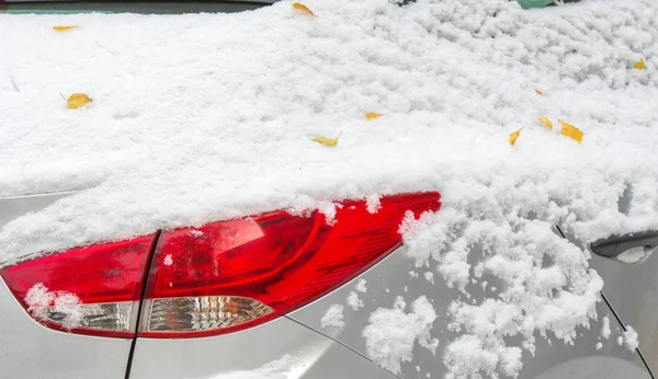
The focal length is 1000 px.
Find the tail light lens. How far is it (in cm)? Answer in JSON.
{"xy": [264, 265], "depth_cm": 139.3}
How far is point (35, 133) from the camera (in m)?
1.467
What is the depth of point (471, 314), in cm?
147.6
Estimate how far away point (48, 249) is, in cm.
135.9
